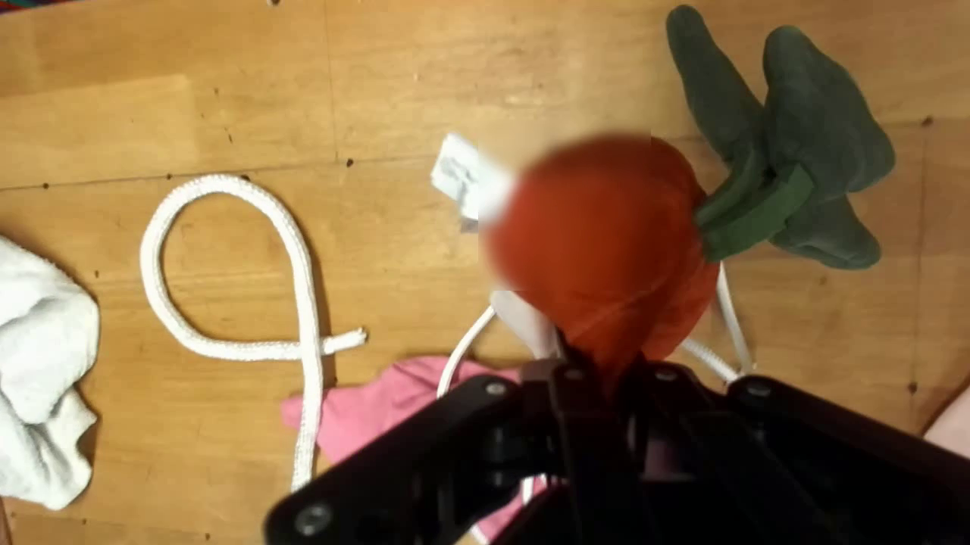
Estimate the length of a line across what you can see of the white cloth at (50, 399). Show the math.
Real size ≈ 23.2 cm
Opposite edges: (50, 261), (50, 509)
Size in the image = 509 − 261 = 248 px
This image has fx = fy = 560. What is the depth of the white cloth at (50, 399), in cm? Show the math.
Depth = focal length × real size / size in the image = 560 × 23.2 / 248 = 52.4 cm
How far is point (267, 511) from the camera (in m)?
0.468
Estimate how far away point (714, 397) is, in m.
0.123
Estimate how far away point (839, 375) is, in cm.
34.6
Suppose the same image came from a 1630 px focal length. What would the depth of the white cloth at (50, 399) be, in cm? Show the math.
Depth = focal length × real size / size in the image = 1630 × 23.2 / 248 = 152.5 cm
